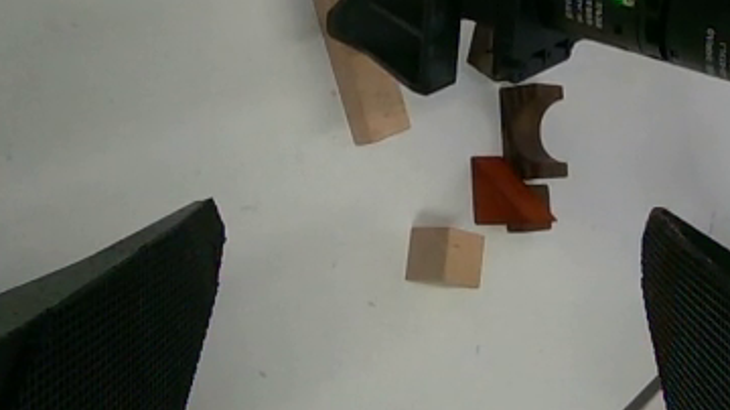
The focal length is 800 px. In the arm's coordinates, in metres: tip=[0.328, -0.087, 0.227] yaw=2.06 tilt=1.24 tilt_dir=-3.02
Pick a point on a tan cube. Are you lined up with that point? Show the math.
Tan cube: at (445, 254)
Where the gripper would land if lowered vertically: (29, 245)
Error right in the picture ≈ 0.199 m
Error up in the picture ≈ 0.004 m
Picture right, in the arm's axes = (cos(yaw), sin(yaw)) = (cos(2.06), sin(2.06)) = (-0.470, 0.883)
Picture up, in the arm's axes = (-sin(yaw), cos(yaw)) = (-0.883, -0.470)
Move = error right · picture right + error up · picture up = 0.199 · (-0.470, 0.883) + 0.004 · (-0.883, -0.470) = (-0.097, 0.174) m
Target = tip + move = (0.328, -0.087) + (-0.097, 0.174) = (0.231, 0.087) m
Distance to move = √((-0.097)² + 0.174²) = 0.199 m
Lined up (within 0.02 m)? 0.199 ≥ 0.02, so no
